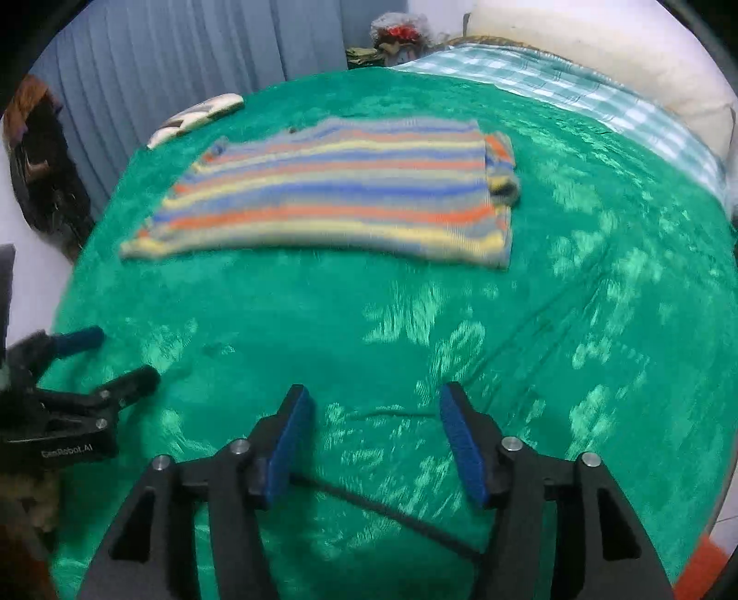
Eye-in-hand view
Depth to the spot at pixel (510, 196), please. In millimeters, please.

181 millimeters

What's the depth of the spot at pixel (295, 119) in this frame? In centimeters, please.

42.5 centimeters

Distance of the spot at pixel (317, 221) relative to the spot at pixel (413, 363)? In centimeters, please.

11.3 centimeters

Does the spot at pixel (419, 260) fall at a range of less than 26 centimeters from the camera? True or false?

True

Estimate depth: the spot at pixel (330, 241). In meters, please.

0.167 meters

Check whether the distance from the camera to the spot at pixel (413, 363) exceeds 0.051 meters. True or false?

True

